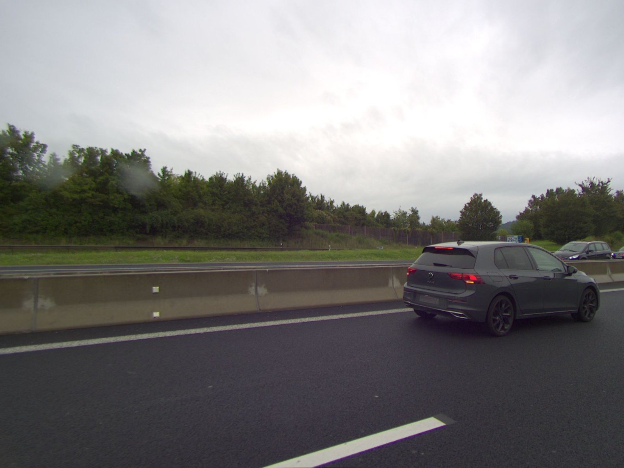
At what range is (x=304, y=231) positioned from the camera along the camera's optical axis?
62.7m

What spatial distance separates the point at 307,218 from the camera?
69589 millimetres

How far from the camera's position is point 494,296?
580 centimetres

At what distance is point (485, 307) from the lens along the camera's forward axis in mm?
5795

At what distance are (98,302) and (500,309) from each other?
6478mm

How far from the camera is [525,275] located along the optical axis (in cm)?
638

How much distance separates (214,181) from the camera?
5373 centimetres

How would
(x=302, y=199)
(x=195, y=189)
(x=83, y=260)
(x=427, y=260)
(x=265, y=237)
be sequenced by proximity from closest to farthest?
(x=427, y=260), (x=83, y=260), (x=195, y=189), (x=265, y=237), (x=302, y=199)

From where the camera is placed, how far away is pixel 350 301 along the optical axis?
8.38 metres

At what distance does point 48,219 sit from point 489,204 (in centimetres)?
5360

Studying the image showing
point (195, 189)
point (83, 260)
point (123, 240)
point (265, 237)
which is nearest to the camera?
point (83, 260)

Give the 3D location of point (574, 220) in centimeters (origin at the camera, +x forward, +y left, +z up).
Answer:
(4912, -3440, 163)

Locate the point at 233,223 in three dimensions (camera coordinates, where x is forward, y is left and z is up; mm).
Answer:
(51616, 10413, 1360)

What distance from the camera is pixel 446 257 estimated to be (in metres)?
5.69

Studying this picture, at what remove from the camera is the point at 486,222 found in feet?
176

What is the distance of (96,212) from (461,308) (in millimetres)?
44608

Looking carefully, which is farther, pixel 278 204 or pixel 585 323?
pixel 278 204

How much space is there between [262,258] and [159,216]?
2598 centimetres

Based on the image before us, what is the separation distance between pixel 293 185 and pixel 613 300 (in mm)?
50404

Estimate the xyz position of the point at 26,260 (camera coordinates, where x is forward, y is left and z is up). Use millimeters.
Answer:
(19321, 13975, -1258)

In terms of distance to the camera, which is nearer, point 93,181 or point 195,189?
point 93,181

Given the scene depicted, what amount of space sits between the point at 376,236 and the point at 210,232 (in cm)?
3664
